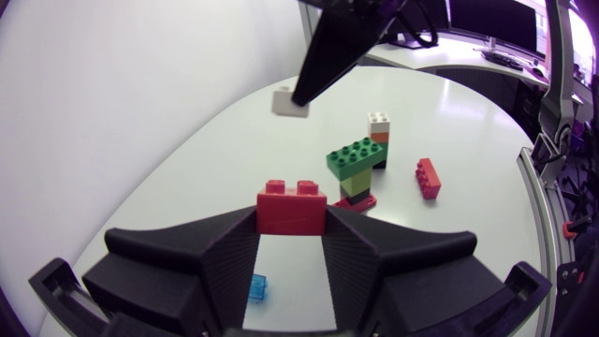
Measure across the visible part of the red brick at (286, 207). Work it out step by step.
Physical span ≈ 3.2 cm
Edges: (256, 207), (326, 207)
Span in the image = 326 - 256 = 70 px
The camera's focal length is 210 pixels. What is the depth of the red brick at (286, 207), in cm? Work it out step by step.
Distance from the camera = focal length * physical span / span in the image = 210 * 3.2 / 70 = 9.6 cm
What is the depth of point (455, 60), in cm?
77.2
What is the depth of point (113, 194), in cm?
40.6
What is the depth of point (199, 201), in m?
0.375
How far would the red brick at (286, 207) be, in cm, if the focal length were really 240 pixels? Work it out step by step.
Distance from the camera = focal length * physical span / span in the image = 240 * 3.2 / 70 = 11.0 cm
